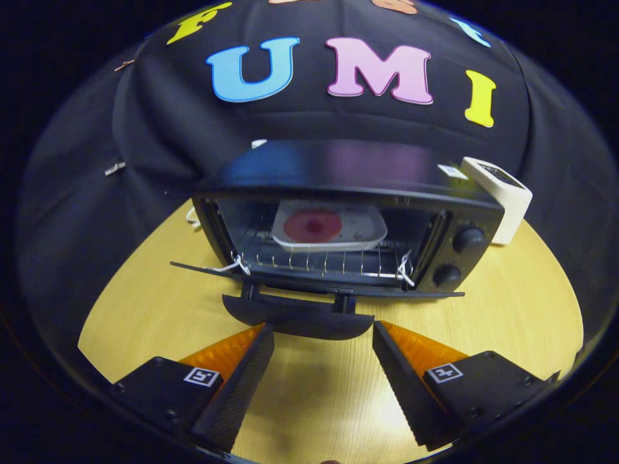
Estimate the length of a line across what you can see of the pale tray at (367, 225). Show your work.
Actual size ≈ 15.7 cm
Opposite edges: (271, 226), (386, 226)
Size in pixels = 386 − 271 = 115 px
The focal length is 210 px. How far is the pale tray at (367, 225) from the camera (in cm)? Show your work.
Depth = focal length × actual size ÷ size in pixels = 210 × 15.7 ÷ 115 = 28.7 cm
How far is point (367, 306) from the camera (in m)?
0.277
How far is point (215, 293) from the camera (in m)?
0.290
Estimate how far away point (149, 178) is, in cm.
62.4
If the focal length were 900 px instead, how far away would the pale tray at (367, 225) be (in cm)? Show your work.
Depth = focal length × actual size ÷ size in pixels = 900 × 15.7 ÷ 115 = 122.9 cm
